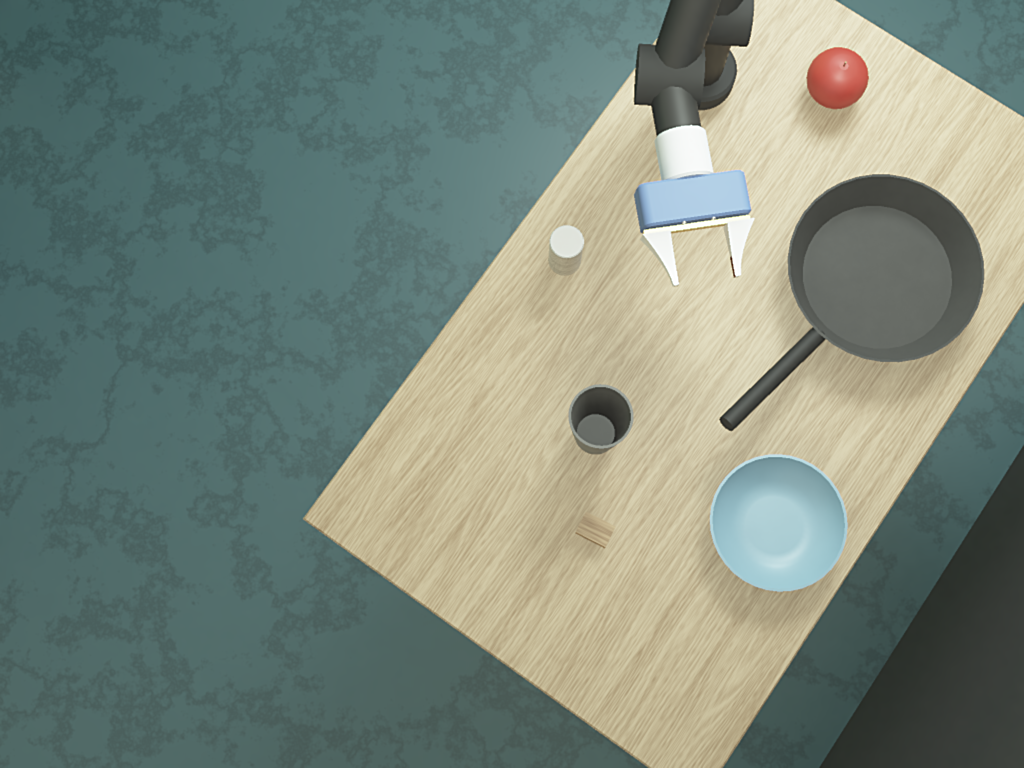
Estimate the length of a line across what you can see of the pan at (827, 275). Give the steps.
Real size ≈ 19.0 cm
Opposite edges: (803, 212), (858, 356)
Apparent size = √((858 − 803)² + (356 − 212)²) = 154 px
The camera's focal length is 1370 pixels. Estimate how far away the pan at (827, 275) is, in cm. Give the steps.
Distance from the camera = focal length × real size / apparent size = 1370 × 19.0 / 154 = 169.0 cm
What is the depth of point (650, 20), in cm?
251.8
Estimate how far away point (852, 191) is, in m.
1.705
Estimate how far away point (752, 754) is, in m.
2.239
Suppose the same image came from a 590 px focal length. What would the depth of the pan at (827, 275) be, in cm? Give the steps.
Distance from the camera = focal length × real size / apparent size = 590 × 19.0 / 154 = 72.8 cm
